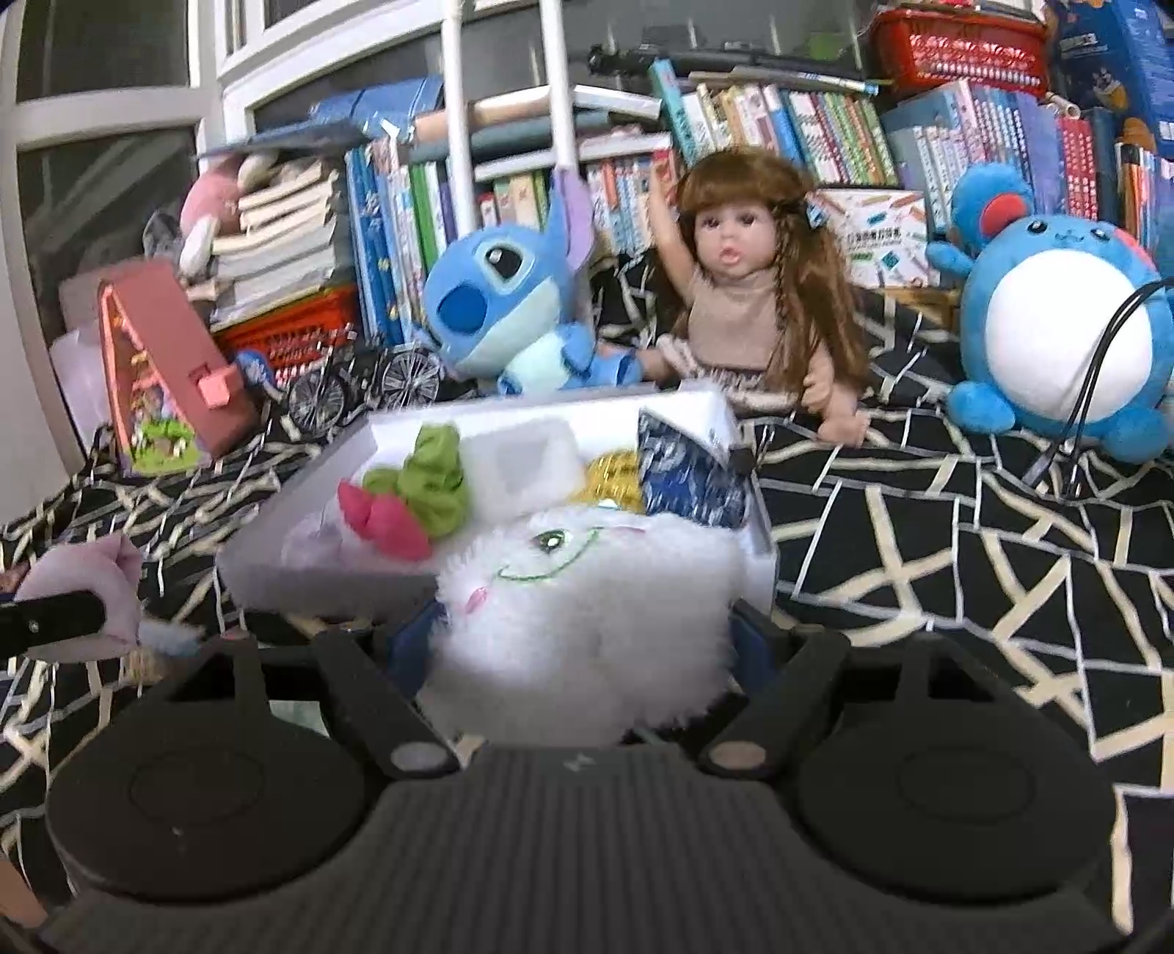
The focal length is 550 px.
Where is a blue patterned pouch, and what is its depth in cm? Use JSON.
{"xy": [687, 481], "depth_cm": 24.5}
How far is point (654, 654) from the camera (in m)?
0.131
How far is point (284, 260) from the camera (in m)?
0.527
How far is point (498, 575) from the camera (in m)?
0.143
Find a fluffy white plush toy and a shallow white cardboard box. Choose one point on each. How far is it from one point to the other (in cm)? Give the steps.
Fluffy white plush toy: pixel (588, 624), depth ≈ 13.3 cm
Shallow white cardboard box: pixel (389, 591), depth ≈ 25.1 cm
Difference in the image plane ≈ 9.7 cm
Depth difference = 25.1 - 13.3 = 11.8 cm
Distance = √(difference in the image plane² + depth difference²) = √(9.7² + 11.8²) = 15.3 cm
